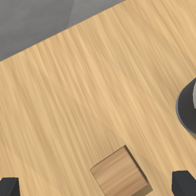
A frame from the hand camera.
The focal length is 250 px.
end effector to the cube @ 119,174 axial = 2.5 inches.
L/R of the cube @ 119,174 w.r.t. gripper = Right.
